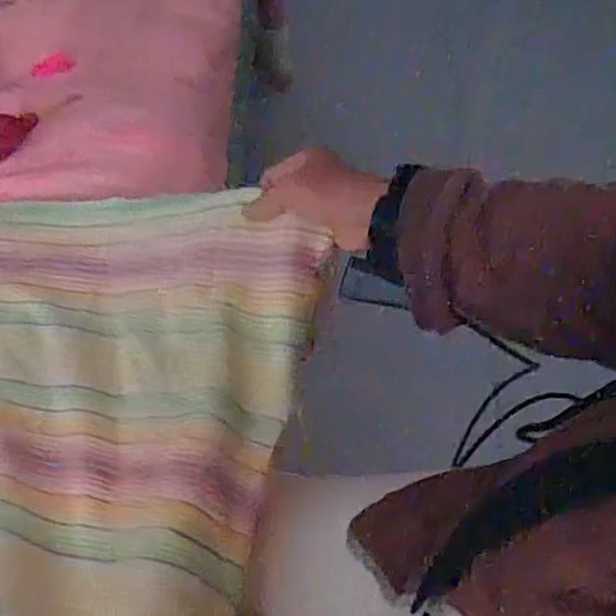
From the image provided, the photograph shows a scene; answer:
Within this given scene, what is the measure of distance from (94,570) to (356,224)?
0.315 metres

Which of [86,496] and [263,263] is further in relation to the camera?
[263,263]

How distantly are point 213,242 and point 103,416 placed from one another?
0.571 feet

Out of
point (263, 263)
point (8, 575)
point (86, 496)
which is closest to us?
point (8, 575)

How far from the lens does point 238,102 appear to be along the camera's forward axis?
70.6cm

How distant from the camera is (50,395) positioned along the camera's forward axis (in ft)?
1.779

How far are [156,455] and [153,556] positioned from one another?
77 millimetres

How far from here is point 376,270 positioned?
525 mm

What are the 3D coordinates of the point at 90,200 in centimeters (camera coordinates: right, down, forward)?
(-22.0, -10.3, 67.0)

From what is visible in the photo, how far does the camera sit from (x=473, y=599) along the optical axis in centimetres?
26.9

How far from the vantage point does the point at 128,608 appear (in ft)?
1.308

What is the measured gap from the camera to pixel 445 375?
1.733 feet

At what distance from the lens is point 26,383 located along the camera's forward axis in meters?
0.553

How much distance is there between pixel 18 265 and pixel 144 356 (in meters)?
0.186

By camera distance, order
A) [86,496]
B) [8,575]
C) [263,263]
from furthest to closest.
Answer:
[263,263] > [86,496] > [8,575]

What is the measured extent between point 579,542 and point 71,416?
0.404 meters

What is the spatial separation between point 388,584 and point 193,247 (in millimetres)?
322

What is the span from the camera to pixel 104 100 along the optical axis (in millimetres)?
799

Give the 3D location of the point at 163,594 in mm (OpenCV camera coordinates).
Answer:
(-93, 183, 404)

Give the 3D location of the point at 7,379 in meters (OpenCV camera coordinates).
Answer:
(-0.259, 0.063, 0.554)

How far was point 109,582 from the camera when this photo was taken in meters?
0.415

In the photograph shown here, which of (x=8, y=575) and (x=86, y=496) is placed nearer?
(x=8, y=575)
